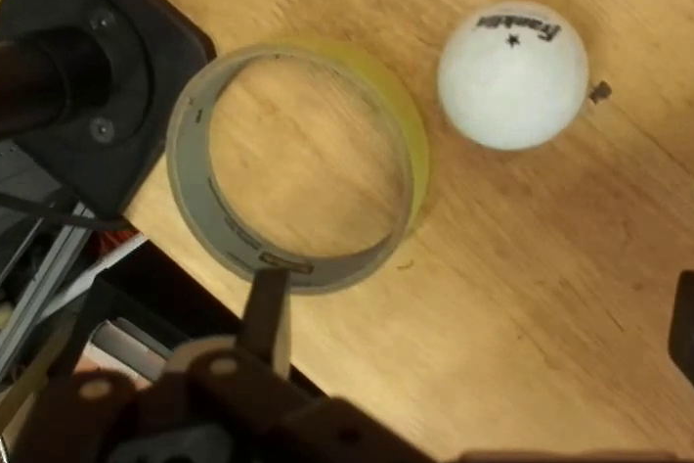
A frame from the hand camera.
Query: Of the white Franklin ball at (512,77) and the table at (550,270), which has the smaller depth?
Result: That would be the white Franklin ball.
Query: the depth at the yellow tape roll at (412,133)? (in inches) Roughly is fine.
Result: Around 9 inches.
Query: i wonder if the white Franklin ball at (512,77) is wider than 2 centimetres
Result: yep
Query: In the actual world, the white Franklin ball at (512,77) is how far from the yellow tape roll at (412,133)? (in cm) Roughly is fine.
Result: Around 5 centimetres, point to point.
